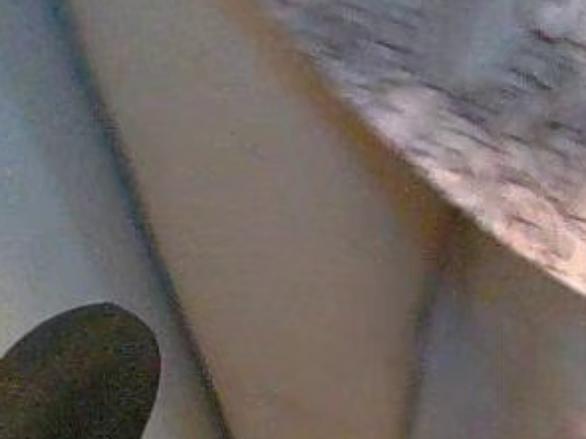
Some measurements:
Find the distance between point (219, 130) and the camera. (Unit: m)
It's about 0.316 m away.

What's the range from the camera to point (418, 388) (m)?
Maybe 0.399 m.

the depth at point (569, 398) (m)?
0.322 m.

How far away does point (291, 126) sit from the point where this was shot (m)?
About 0.291 m from the camera.

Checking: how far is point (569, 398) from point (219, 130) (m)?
I get 0.177 m.

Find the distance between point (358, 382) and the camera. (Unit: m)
Looks like 0.403 m.

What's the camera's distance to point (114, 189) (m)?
I'd say 0.413 m.

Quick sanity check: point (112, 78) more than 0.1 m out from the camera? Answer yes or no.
Yes

